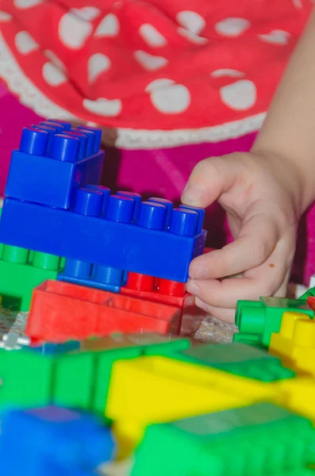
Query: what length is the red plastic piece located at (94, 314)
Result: 77 mm
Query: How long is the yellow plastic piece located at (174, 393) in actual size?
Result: 63 mm
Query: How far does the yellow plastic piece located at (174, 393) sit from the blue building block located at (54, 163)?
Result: 227 mm
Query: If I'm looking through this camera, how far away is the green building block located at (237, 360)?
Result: 443 mm
